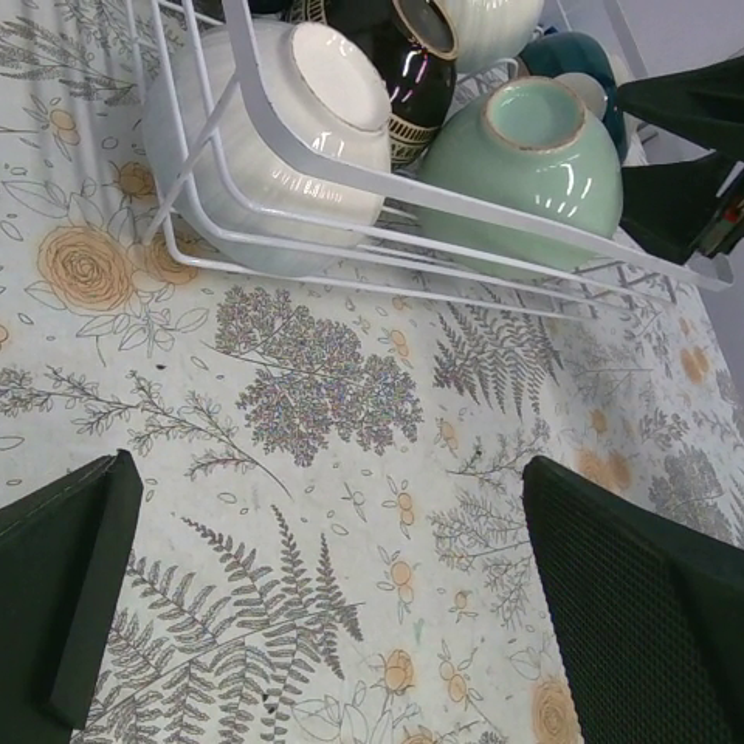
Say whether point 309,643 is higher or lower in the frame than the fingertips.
lower
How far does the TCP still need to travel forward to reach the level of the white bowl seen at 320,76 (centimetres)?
17.9
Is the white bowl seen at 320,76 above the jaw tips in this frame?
yes
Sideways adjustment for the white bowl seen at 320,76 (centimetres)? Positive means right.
-0.4
